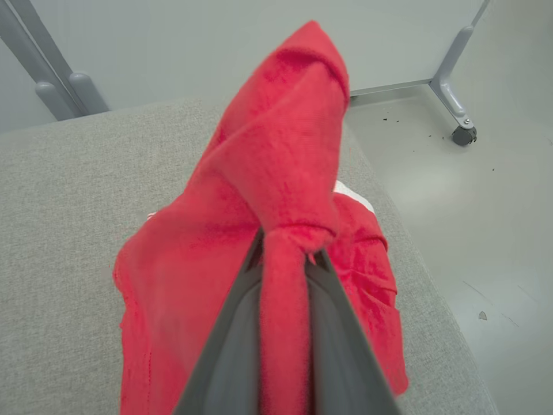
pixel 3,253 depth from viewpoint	242 mm
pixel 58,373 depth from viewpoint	203 mm
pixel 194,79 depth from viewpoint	647 mm
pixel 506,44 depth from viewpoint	1154 mm
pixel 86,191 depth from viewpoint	280 mm
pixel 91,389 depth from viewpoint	201 mm
